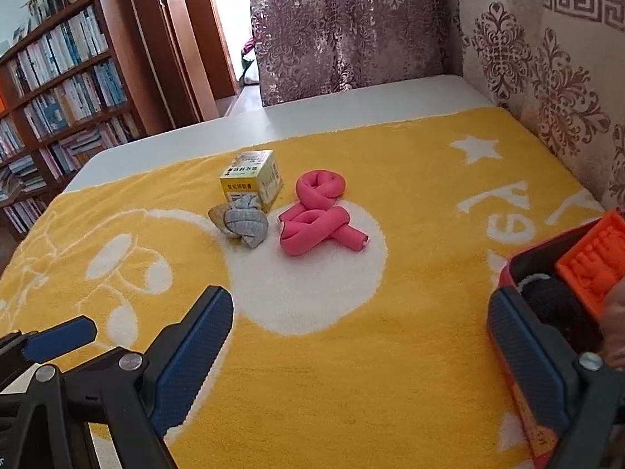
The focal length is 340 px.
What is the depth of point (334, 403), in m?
0.181
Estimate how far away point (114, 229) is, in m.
0.352
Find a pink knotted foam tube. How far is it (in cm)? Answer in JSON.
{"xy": [314, 219], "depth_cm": 29.3}
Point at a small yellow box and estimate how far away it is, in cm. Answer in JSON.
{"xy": [252, 172], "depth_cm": 32.4}
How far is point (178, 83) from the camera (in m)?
1.324
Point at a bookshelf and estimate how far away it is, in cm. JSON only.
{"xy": [72, 91], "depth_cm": 108.4}
